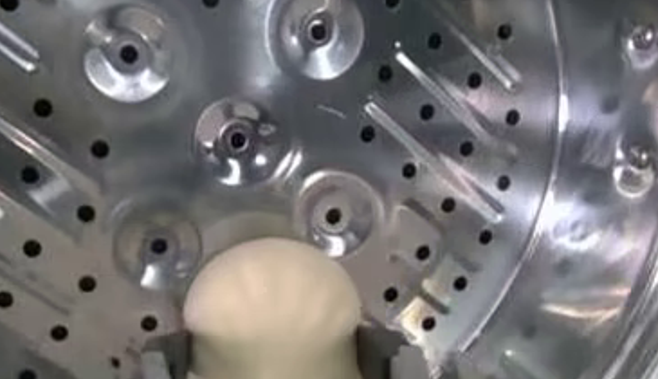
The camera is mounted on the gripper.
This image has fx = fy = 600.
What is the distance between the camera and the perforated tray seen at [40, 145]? about 20.5 centimeters
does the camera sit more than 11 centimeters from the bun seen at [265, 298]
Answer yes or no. yes
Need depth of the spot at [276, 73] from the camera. about 22.9 centimeters
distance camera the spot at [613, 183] about 24.4 centimeters
